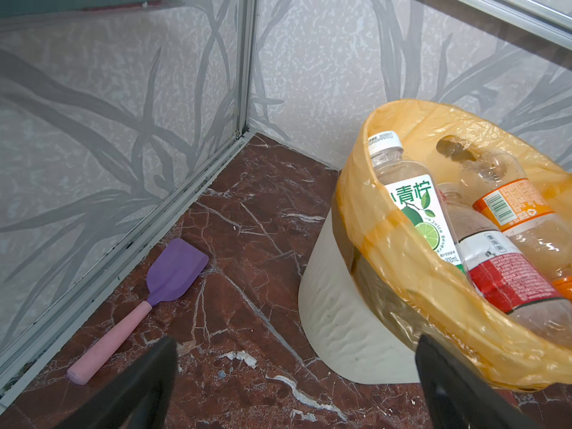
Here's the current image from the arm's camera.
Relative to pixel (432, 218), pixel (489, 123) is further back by 8 cm.
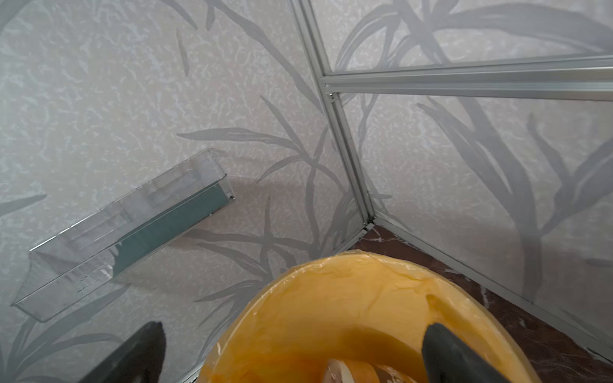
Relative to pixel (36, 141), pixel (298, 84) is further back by 20 cm.
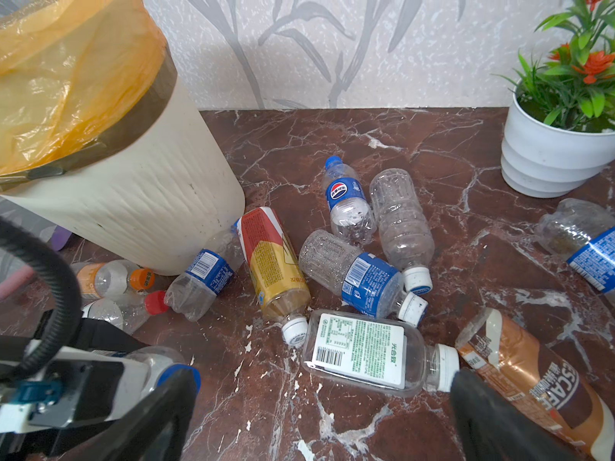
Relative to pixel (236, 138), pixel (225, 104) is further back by 11 cm.
